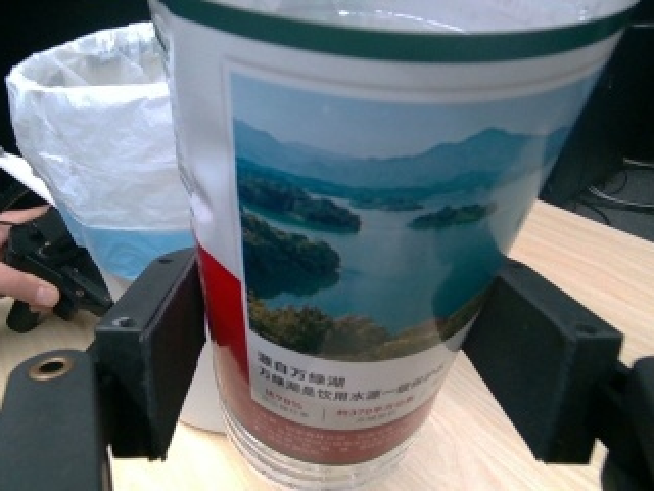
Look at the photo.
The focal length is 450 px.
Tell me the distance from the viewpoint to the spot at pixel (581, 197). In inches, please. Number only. 80.2
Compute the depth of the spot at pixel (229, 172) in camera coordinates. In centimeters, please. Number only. 5.5
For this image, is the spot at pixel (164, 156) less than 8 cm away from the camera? No
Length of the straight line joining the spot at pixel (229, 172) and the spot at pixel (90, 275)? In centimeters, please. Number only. 32.6
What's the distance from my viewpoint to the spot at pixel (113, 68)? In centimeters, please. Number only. 27.7
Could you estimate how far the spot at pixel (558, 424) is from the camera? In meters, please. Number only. 0.075
